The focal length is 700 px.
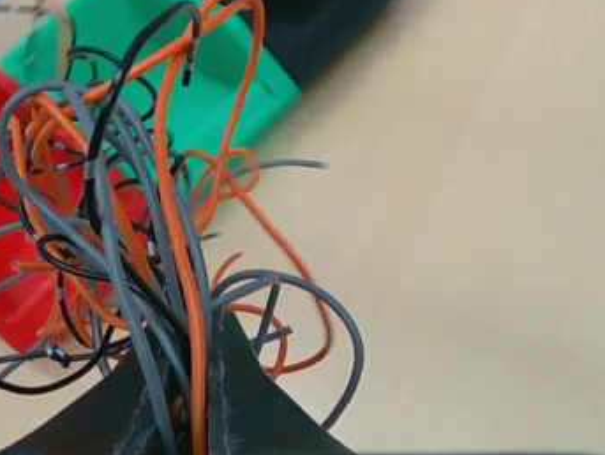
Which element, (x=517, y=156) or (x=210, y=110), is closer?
(x=517, y=156)

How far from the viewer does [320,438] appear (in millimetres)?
82

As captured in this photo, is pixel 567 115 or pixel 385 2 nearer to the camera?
pixel 567 115

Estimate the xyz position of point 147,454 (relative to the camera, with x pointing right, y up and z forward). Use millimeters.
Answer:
(-17, -25, 75)

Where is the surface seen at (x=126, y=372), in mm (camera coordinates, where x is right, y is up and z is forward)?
(-27, -22, 104)

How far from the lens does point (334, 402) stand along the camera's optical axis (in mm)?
369

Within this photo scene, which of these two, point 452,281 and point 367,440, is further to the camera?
point 452,281

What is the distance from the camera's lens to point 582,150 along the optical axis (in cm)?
41.4

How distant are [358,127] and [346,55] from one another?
70 millimetres

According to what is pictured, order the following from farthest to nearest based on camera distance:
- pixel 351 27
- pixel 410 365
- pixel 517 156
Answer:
pixel 351 27, pixel 517 156, pixel 410 365

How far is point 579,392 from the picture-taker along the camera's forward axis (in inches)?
13.46

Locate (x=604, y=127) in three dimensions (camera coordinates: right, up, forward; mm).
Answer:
(170, 57, 418)

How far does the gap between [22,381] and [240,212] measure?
0.178m

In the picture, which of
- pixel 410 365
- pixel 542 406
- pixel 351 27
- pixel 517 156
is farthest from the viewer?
pixel 351 27

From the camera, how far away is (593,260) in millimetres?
376

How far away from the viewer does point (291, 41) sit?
461 mm

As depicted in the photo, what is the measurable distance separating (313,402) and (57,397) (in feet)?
0.531

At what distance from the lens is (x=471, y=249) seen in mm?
398

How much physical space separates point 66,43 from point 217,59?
0.441 ft

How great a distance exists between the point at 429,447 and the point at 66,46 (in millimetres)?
404

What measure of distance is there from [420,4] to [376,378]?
28.4 cm

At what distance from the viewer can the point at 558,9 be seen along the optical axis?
1.564 ft

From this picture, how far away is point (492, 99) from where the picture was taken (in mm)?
451
